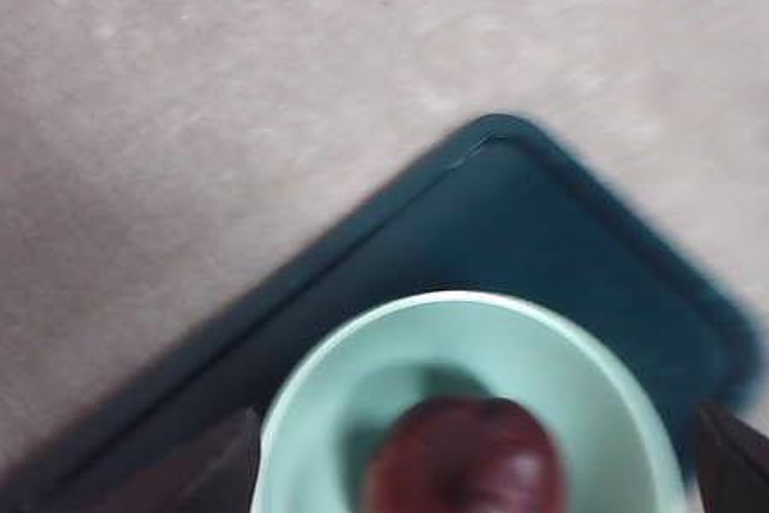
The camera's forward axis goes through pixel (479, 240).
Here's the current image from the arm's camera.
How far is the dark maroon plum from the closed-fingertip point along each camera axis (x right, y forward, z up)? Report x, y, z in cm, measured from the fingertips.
(-0.5, 10.4, -4.4)
